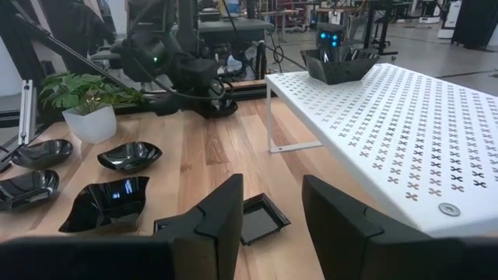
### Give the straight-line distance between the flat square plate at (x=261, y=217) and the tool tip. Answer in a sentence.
The flat square plate at (x=261, y=217) is located 22.2 cm from the end effector's fingertips.

